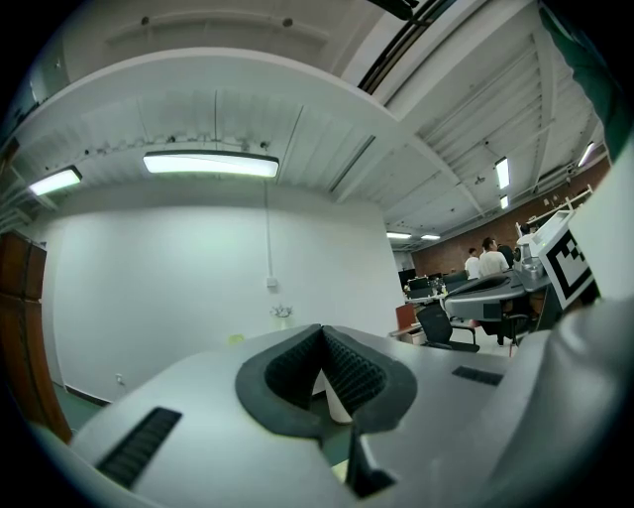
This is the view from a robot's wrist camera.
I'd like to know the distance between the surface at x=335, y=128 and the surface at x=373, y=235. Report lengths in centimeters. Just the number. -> 149.3
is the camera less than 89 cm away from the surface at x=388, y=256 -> No.
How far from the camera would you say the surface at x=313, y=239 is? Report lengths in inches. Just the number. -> 67.1
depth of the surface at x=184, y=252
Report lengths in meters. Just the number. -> 1.111
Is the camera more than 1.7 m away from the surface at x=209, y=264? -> No.
